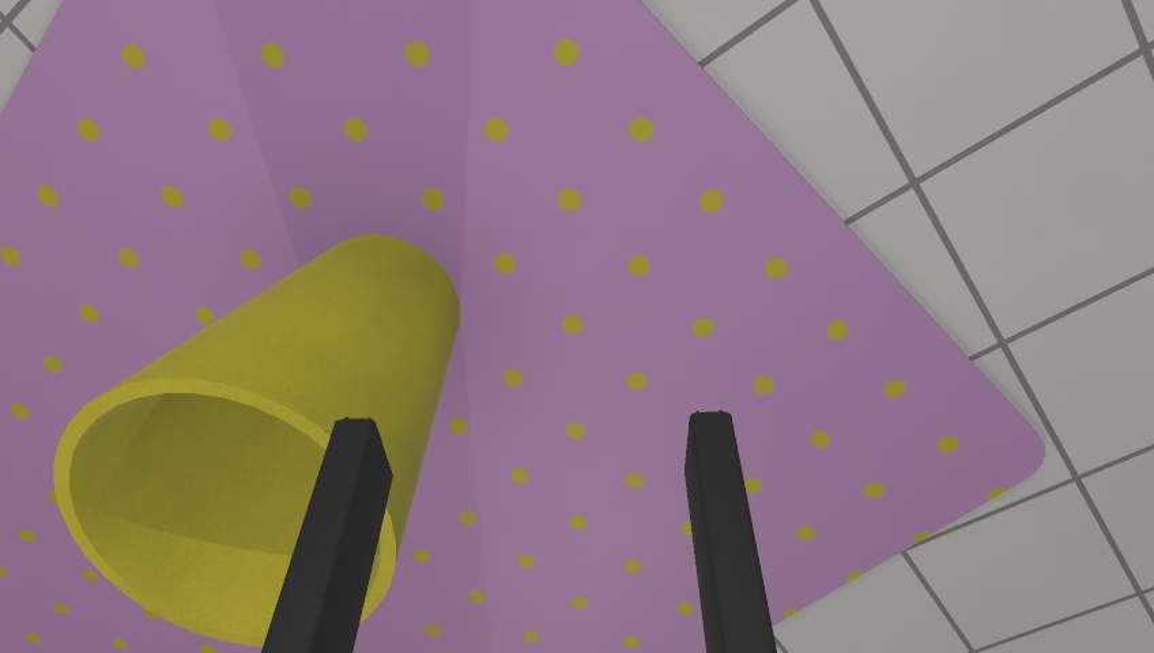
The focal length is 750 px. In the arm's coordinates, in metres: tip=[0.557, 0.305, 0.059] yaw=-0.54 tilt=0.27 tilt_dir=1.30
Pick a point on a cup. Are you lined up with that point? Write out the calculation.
Cup: pixel (240, 471)
Spot straight below the gripper: (588, 210)
Error right in the picture ≈ -0.084 m
Error up in the picture ≈ -0.047 m
Picture right, in the arm's axes = (cos(yaw), sin(yaw)) = (cos(-0.54), sin(-0.54)) = (0.858, -0.514)
Picture up, in the arm's axes = (-sin(yaw), cos(yaw)) = (0.514, 0.858)
Move = error right × picture right + error up × picture up = -0.084 × (0.858, -0.514) + (-0.047) × (0.514, 0.858) = (-0.096, 0.003) m
Goal = tip + move = (0.557, 0.305) + (-0.096, 0.003) = (0.461, 0.308) m
Distance to move = √((-0.096)² + 0.003²) = 0.096 m
Lined up (within 0.02 m)? 0.096 ≥ 0.02, so no
